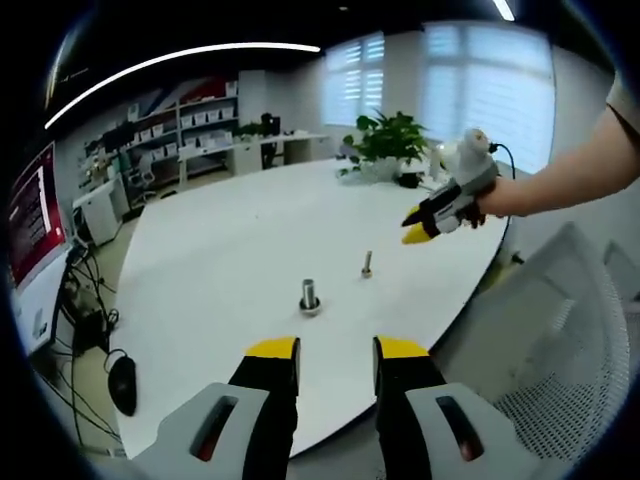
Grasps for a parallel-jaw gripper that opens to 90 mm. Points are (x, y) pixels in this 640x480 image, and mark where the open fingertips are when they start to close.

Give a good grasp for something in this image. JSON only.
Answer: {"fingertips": [[297, 297], [321, 295]]}

